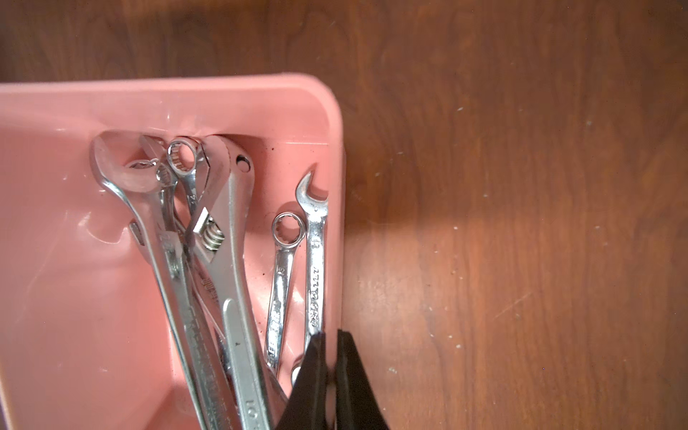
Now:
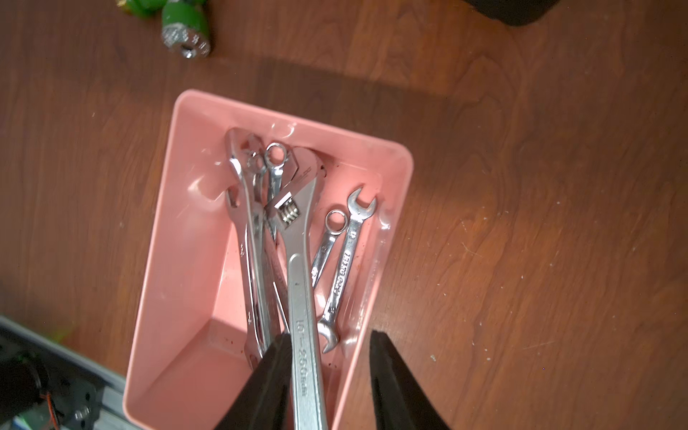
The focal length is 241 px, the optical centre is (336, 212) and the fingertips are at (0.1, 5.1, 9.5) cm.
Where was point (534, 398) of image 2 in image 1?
[535, 372]
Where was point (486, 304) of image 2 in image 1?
[426, 281]
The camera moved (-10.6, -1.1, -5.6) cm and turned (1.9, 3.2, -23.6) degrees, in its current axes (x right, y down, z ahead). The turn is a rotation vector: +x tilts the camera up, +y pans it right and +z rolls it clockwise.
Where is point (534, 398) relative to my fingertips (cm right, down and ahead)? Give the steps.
In image 1: (535, 372)
Lens distortion: small
With the camera's turn undone = (535, 372) rotated by (-1.9, -3.2, 23.6) degrees = (439, 441)
Parallax in x = 439 - 534 = -95 px
Pixels from centre = 439 - 336 = 103 px
Depth = (focal length · move right - pixels from centre · move ahead) / parallax = (241 · (-10.6) - 103 · (-5.6)) / (-95) = (-2554.6 - (-576.8)) / (-95) = -1977.8 / (-95) = 20.8 cm
Right of the camera ≈ 17.2 cm
Down from the camera ≈ 15.0 cm
Offset = (right, down, depth) - fingertips = (17.2, 15.0, 20.8) - (0.1, 5.1, 9.5) = (17.1, 9.9, 11.3) cm
Would the fingertips close on that exact spot? no
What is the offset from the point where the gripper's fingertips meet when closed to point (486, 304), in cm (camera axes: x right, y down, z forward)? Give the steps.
In image 1: (426, 281)
Lens distortion: small
With the camera's turn undone = (426, 281) rotated by (-1.9, -3.2, 23.6) degrees = (376, 316)
Parallax in x = 376 - 486 = -110 px
Pixels from centre = 376 - 336 = 40 px
Depth = (focal length · move right - pixels from centre · move ahead) / parallax = (241 · (-10.6) - 40 · (-5.6)) / (-110) = (-2554.6 - (-224)) / (-110) = -2330.6 / (-110) = 21.2 cm
Right of the camera ≈ 13.2 cm
Down from the camera ≈ 7.6 cm
Offset = (right, down, depth) - fingertips = (13.2, 7.6, 21.2) - (0.1, 5.1, 9.5) = (13.1, 2.5, 11.7) cm
Would the fingertips close on that exact spot? no
